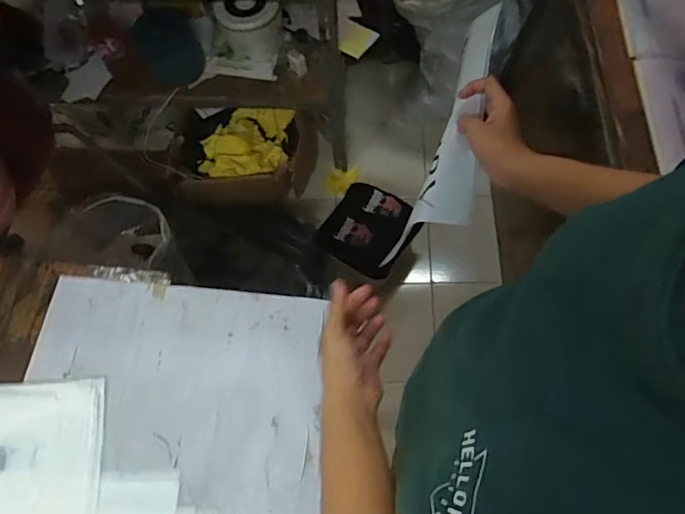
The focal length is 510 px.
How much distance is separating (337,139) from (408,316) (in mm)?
621

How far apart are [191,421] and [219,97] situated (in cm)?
97.1

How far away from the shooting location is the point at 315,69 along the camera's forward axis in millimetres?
1406

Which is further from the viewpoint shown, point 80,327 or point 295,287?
point 295,287

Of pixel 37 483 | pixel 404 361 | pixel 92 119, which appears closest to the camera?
pixel 37 483

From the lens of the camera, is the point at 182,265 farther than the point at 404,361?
No

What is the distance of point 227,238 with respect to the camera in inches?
54.12

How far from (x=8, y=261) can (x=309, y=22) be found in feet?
3.25

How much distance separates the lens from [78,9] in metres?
1.14

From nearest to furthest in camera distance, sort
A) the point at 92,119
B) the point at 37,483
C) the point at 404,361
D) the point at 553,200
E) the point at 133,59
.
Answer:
the point at 553,200 < the point at 37,483 < the point at 133,59 < the point at 404,361 < the point at 92,119

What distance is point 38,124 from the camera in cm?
120.8

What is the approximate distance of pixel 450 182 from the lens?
649mm

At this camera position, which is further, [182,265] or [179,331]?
[182,265]

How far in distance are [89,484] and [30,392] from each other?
0.16 metres

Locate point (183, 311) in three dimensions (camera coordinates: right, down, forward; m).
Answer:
(-0.227, 0.078, 0.723)

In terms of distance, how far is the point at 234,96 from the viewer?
1376mm

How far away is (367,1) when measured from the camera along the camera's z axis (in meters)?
1.58

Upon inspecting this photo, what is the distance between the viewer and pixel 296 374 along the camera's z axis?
2.250ft

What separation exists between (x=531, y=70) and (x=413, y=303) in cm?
76.4

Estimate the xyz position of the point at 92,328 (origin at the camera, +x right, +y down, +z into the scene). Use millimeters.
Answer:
(-354, 101, 718)

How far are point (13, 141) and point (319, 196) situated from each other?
0.85 meters

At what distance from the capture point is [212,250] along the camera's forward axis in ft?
4.44

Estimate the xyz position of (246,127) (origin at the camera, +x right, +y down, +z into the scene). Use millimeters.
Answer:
(-304, -413, 1615)
